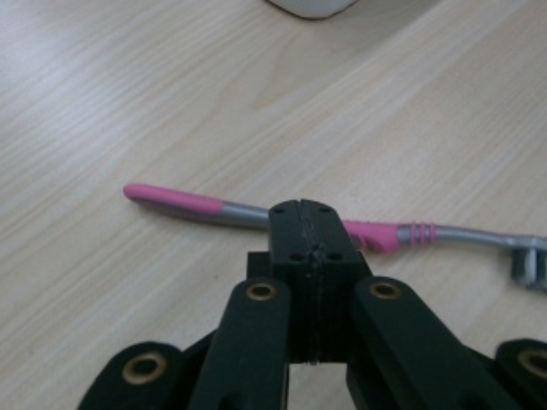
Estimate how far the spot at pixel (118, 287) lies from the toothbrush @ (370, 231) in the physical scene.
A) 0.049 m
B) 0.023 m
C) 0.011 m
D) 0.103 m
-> D) 0.103 m
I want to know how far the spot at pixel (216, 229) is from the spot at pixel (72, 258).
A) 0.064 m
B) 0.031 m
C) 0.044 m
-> A) 0.064 m
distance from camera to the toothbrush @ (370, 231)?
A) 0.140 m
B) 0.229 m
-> A) 0.140 m
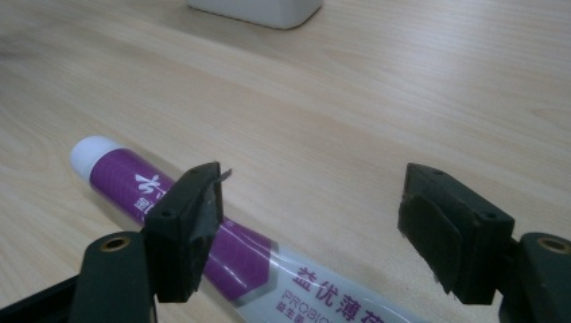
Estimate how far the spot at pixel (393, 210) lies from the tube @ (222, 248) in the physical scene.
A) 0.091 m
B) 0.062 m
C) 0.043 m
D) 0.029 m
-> A) 0.091 m
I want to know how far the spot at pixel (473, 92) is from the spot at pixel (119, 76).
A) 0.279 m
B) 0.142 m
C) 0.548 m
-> A) 0.279 m
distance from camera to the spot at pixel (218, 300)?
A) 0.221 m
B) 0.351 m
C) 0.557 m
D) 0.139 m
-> D) 0.139 m
